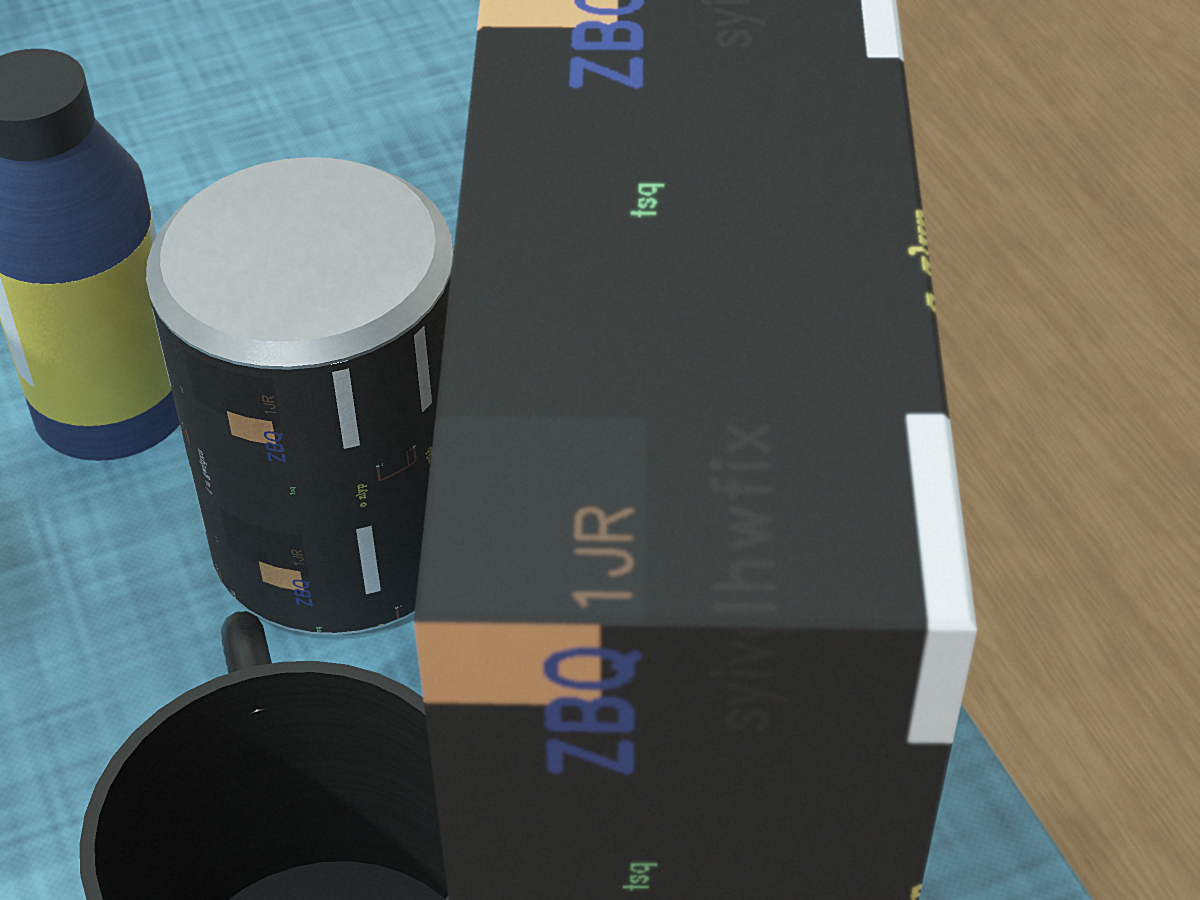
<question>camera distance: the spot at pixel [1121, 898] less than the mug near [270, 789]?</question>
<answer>no</answer>
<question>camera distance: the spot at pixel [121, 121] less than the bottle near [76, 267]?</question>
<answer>no</answer>
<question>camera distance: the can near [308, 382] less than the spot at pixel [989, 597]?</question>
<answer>yes</answer>
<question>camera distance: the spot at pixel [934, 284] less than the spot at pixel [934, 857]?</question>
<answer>no</answer>
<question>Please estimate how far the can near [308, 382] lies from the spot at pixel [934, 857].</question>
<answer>19.2 centimetres</answer>
